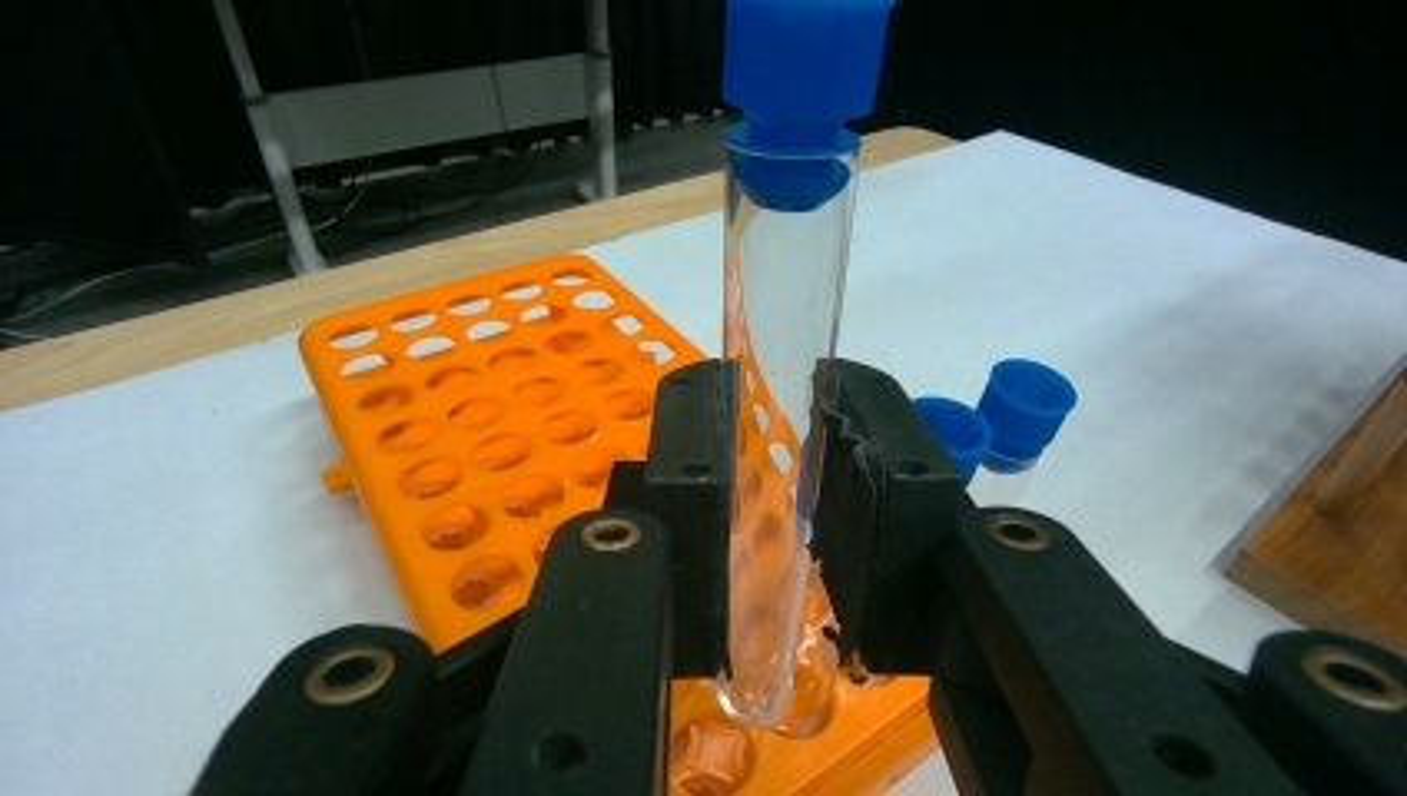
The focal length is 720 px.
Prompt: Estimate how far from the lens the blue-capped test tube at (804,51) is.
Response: 2.3 inches

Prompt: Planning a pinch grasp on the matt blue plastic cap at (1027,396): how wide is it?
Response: 0.5 inches

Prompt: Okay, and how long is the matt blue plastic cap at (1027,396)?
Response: 0.8 inches

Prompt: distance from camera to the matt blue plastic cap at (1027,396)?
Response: 5.4 inches

